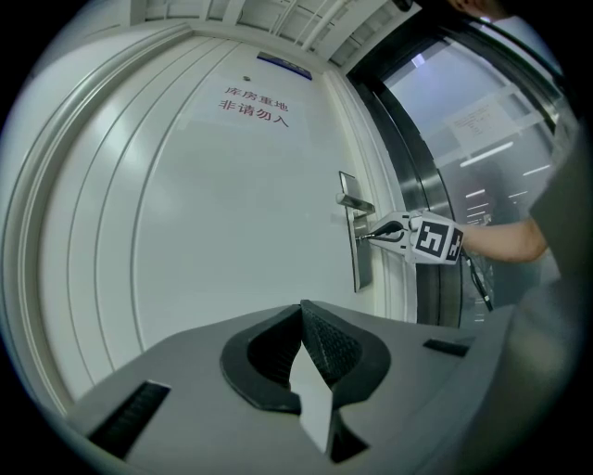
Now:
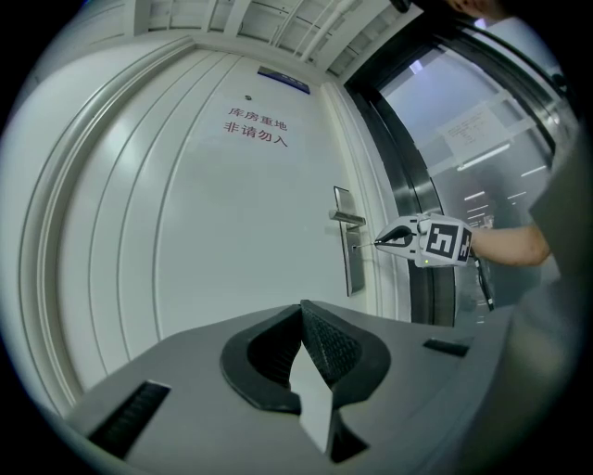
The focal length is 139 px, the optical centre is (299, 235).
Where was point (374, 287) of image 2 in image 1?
[383, 282]
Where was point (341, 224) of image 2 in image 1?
[348, 211]
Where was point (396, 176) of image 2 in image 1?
[401, 167]
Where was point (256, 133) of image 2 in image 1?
[254, 111]
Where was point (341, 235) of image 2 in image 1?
[348, 224]
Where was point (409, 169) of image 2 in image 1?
[414, 160]
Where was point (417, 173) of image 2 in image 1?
[422, 166]
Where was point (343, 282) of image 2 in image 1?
[350, 276]
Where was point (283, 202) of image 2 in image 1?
[284, 185]
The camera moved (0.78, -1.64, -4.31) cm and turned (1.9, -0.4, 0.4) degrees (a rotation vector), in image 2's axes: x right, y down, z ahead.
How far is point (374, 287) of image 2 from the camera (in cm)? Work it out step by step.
Match in image 1: (383, 282)
Lens distortion: too large to triangulate
Estimated depth ≈ 38.4 cm
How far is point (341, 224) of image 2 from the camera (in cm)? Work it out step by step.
Match in image 1: (348, 211)
Lens distortion: small
Without the rotation = (348, 211) rotated by (-1.9, 0.4, -0.4) degrees = (349, 215)
Disparity in y = 215 - 224 = -9 px, too small to triangulate
Estimated depth ≈ 40.5 cm
